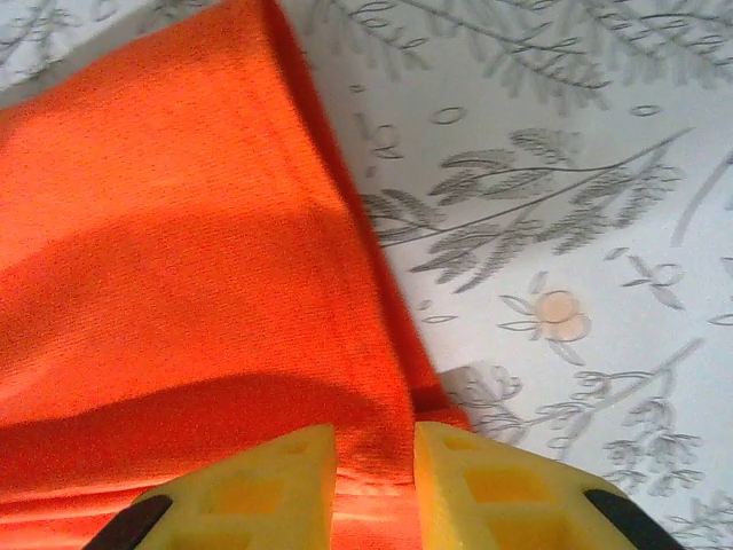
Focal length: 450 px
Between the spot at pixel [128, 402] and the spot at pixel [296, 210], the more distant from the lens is the spot at pixel [128, 402].
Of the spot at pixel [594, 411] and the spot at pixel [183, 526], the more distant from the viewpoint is the spot at pixel [594, 411].
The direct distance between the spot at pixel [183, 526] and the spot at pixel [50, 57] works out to 0.125 metres.
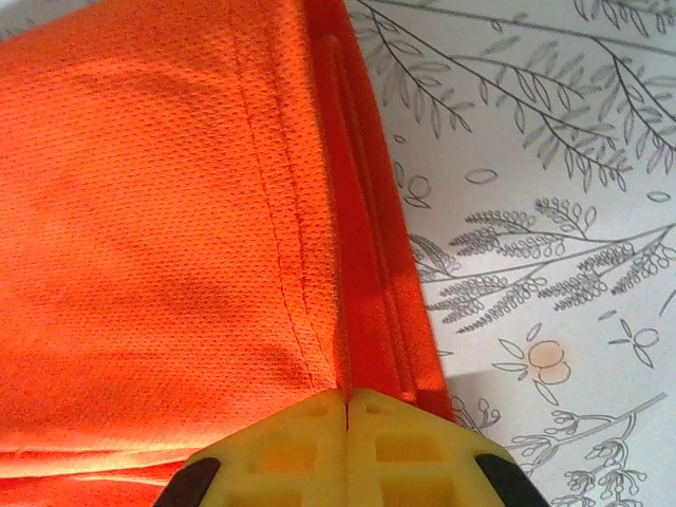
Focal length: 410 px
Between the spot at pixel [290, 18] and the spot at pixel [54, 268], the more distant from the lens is the spot at pixel [54, 268].
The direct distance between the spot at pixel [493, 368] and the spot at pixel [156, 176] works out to 0.113 metres.
